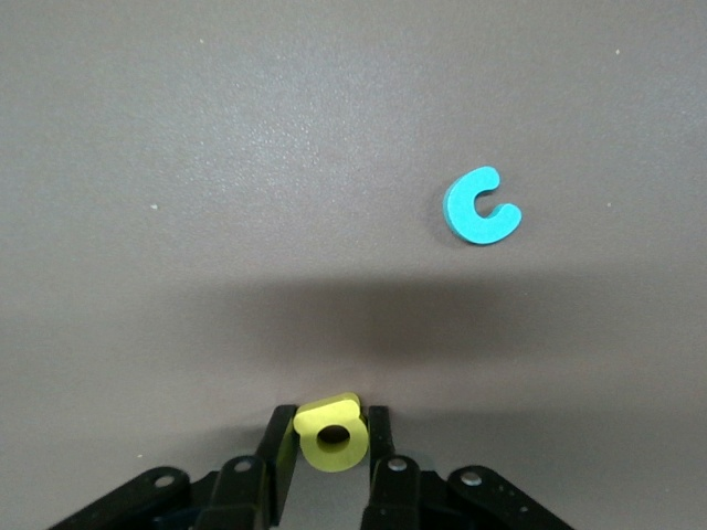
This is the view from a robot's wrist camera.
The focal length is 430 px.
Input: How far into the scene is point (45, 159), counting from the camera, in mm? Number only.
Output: 147
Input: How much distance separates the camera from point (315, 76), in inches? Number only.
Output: 5.7
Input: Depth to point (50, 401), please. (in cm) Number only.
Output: 15.6
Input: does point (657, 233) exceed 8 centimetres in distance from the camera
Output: yep
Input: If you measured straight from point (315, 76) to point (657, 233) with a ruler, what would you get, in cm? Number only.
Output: 13.2
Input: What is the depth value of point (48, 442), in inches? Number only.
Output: 6.2
